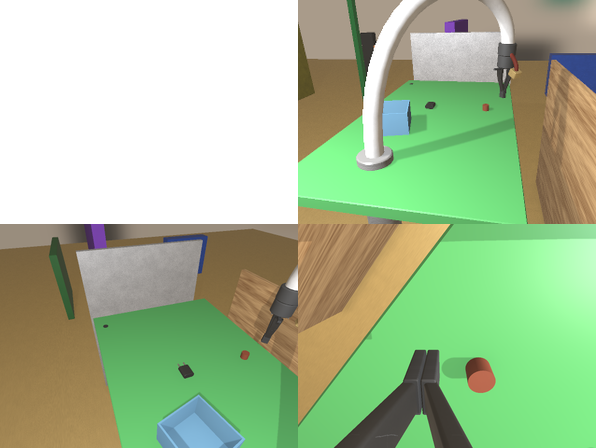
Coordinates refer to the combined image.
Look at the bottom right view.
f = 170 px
Guess how far the surface at <346, 297> is from the lens. I need it in inches. No need to be exact. Answer in JSON.
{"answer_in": 28}
Guess how far the cylinder at <479, 375> is from the lens. I need it in inches. No need to be exact. Answer in JSON.
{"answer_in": 6}
Guess how far the surface at <354, 410> is from the lens. I need it in inches. No need to be exact. Answer in JSON.
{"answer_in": 8}
Guess how far the surface at <471, 438> is from the lens. I need it in inches. No need to be exact. Answer in JSON.
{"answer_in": 8}
